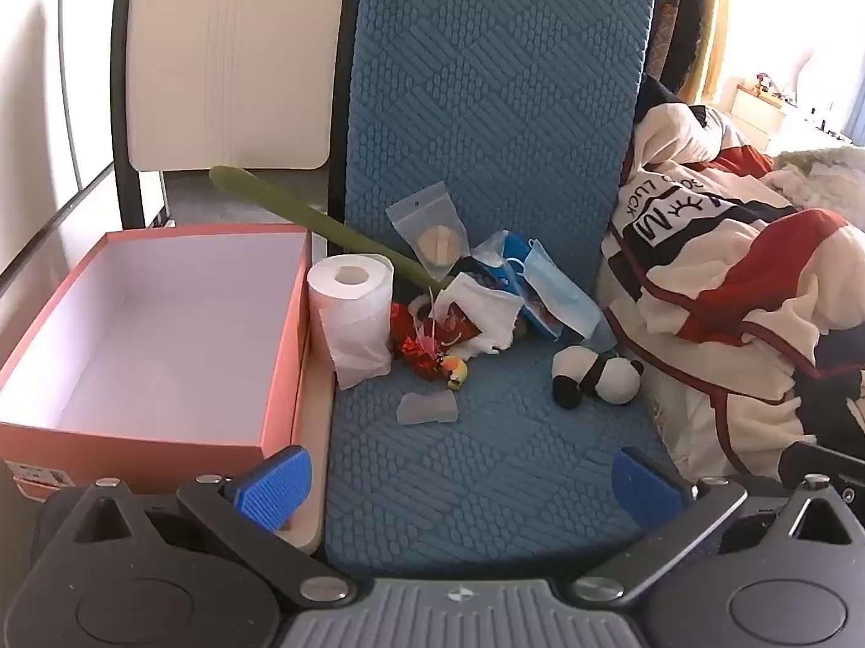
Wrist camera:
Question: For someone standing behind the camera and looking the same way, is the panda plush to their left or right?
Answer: right

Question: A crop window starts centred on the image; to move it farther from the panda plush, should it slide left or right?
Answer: left

